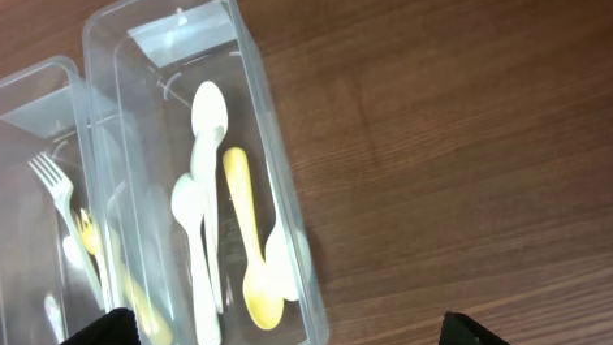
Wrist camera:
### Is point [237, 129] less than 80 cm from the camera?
yes

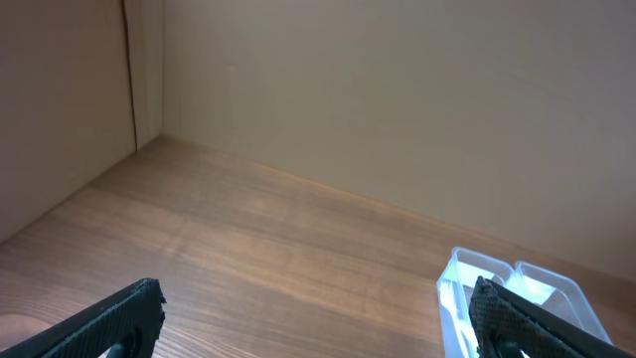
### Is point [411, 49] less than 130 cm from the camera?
yes

